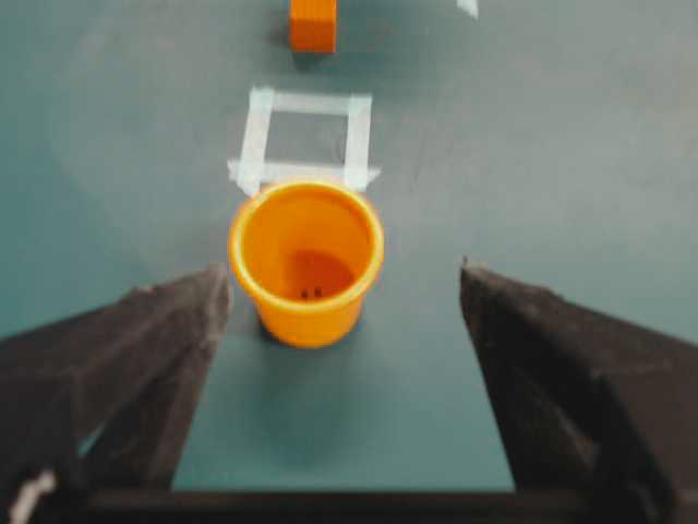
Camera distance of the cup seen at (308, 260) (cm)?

Maybe 31.5 centimetres.

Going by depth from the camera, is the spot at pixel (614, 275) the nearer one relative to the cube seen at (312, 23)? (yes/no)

Yes

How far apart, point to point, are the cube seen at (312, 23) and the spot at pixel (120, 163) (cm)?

Close to 12.8 centimetres.

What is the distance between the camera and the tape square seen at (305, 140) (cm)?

It's 36.6 centimetres away.

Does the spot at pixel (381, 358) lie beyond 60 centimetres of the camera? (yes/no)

No

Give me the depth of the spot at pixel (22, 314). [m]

The depth is 0.306 metres.

